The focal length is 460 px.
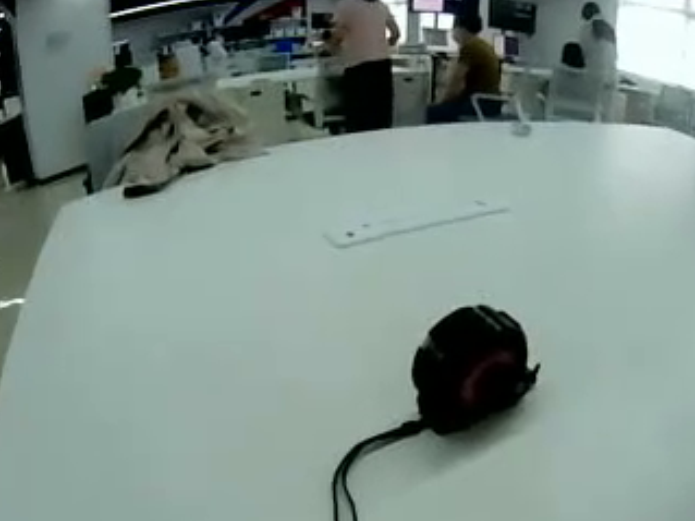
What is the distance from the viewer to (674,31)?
418.4 cm

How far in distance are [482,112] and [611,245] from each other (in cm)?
284.1

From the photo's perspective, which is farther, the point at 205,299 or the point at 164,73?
the point at 164,73

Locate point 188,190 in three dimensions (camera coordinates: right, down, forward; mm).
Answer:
(-319, -145, 885)

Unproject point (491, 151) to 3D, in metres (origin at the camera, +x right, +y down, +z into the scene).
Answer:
(0.328, -0.265, 1.041)

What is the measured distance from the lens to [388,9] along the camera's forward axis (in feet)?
9.416

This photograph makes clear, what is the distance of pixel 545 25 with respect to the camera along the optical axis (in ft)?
19.367

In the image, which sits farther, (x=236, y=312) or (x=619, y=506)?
(x=236, y=312)

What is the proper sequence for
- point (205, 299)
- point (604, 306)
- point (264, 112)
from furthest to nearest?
point (264, 112), point (205, 299), point (604, 306)

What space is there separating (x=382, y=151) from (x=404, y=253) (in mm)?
511

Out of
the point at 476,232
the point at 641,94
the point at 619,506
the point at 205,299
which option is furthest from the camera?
the point at 641,94

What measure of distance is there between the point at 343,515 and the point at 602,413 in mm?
223

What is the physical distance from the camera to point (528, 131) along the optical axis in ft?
4.029

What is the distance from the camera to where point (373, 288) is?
0.507 m

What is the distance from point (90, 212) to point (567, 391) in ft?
3.006

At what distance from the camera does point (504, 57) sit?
4.244 m

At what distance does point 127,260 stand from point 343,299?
1.159 ft

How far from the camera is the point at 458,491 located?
0.274 meters

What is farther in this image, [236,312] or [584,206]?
[584,206]

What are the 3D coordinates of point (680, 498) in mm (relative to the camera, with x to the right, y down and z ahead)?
(234, 164, 234)

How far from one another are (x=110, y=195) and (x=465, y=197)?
754 millimetres

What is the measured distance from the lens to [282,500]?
0.922 feet

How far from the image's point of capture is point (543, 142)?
3.775 feet
